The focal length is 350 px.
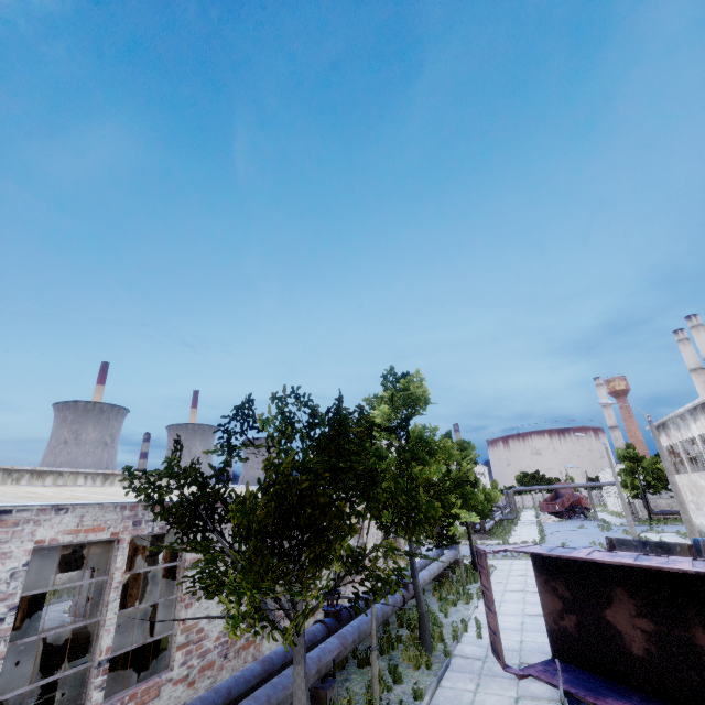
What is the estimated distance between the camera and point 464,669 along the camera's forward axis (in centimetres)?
1045

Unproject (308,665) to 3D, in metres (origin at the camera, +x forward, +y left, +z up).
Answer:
(8.38, 1.03, -7.45)

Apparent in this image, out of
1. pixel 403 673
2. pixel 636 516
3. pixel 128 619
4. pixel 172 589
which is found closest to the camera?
pixel 403 673

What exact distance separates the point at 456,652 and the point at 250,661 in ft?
21.5

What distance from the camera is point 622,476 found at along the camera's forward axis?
158 ft

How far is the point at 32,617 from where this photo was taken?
13.3 m

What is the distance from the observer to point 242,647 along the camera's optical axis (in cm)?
1073

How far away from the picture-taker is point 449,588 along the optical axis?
61.6ft

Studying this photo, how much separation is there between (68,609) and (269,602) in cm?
1477

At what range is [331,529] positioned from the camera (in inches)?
185

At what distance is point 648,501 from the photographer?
161 ft

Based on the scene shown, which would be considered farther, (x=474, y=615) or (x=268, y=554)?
(x=474, y=615)

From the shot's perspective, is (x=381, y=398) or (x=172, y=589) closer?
(x=381, y=398)

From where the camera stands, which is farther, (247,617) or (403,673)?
(403,673)

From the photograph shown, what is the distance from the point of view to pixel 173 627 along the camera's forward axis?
29.8ft

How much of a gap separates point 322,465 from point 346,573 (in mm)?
1911

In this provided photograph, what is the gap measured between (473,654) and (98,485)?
2960 cm

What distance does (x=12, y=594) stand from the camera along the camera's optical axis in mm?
6434

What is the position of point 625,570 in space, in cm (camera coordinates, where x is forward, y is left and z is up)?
(913, -706, -564)

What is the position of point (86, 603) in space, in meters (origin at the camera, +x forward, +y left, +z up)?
(17.84, 13.47, -12.69)

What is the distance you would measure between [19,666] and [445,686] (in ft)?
47.2

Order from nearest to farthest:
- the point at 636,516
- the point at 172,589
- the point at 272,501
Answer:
the point at 272,501 < the point at 172,589 < the point at 636,516

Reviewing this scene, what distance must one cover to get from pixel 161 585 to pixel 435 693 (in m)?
15.3
